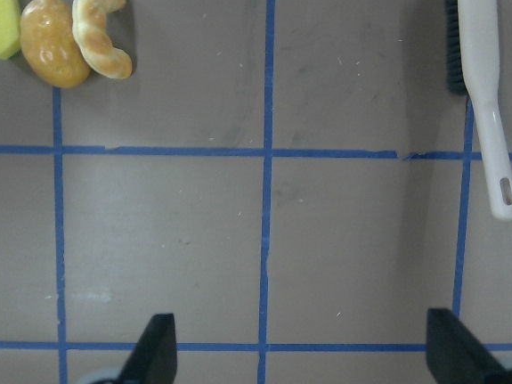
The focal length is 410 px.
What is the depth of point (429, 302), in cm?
50.9
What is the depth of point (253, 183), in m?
0.488
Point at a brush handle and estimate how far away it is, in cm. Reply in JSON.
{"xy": [499, 179], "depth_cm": 41.0}
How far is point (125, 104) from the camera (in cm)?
47.6
